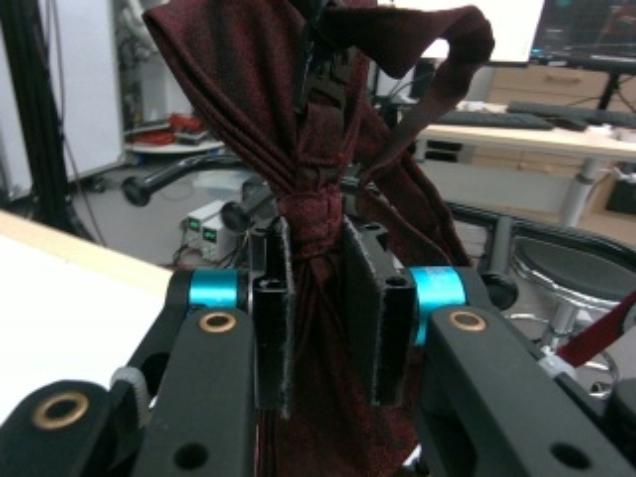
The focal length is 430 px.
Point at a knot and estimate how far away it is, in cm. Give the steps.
Position in the image: (309, 209)
Edge pixels: (308, 194), (320, 253)
Apparent size = √((320 - 308)² + (253 - 194)²) = 60 px
Real size ≈ 1.4 cm
Distance from the camera = focal length × real size / apparent size = 430 × 1.4 / 60 = 10.0 cm
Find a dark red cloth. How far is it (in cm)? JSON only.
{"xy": [227, 40], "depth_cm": 9.8}
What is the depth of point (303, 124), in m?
0.098
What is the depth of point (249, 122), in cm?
9.8
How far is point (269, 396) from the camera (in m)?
0.085
